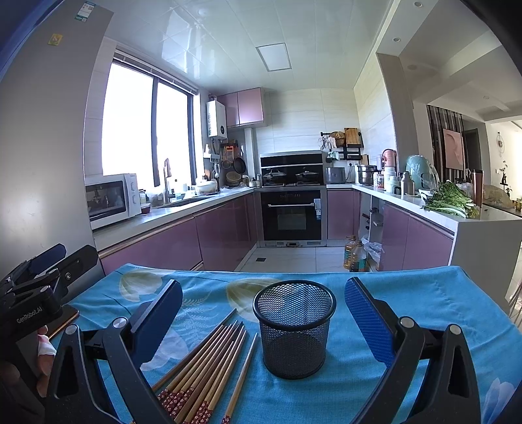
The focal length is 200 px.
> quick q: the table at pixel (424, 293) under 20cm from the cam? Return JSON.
{"value": false}
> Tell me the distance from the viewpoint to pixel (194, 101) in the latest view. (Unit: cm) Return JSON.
{"value_cm": 212}
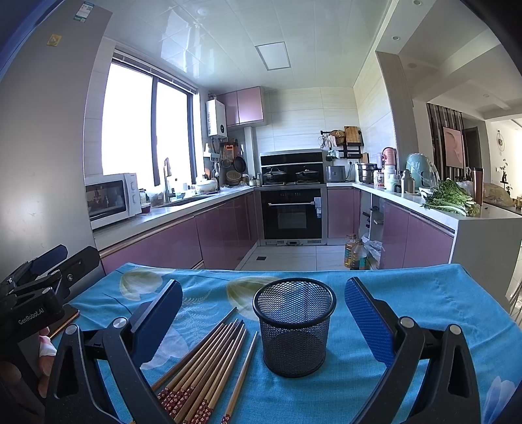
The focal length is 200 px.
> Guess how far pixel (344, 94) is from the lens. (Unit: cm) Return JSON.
{"value_cm": 232}
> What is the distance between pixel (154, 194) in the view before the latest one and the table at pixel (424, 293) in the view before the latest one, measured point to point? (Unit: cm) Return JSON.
{"value_cm": 170}
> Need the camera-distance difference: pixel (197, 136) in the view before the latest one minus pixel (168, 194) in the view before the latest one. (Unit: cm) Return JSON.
{"value_cm": 68}
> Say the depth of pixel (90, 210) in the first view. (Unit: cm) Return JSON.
{"value_cm": 65}
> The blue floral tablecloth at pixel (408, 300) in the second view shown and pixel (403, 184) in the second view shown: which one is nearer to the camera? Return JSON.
{"value": "blue floral tablecloth at pixel (408, 300) in the second view shown"}
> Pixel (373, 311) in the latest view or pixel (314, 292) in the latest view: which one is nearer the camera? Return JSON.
{"value": "pixel (373, 311) in the latest view"}
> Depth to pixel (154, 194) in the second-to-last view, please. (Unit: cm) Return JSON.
{"value_cm": 144}
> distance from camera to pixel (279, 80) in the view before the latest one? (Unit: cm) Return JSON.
{"value_cm": 215}
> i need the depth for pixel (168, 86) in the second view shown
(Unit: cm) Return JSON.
{"value_cm": 166}
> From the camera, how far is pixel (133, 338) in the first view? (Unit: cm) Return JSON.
{"value_cm": 6}
